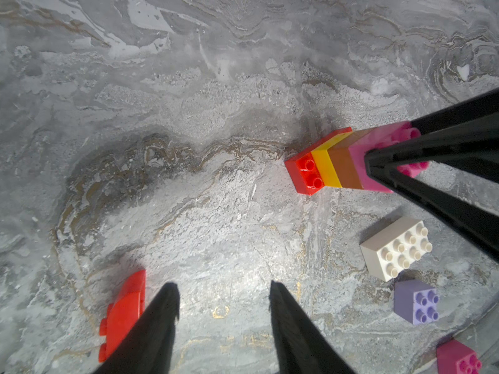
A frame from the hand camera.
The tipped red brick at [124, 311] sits 78 mm from the gripper's fingertips.
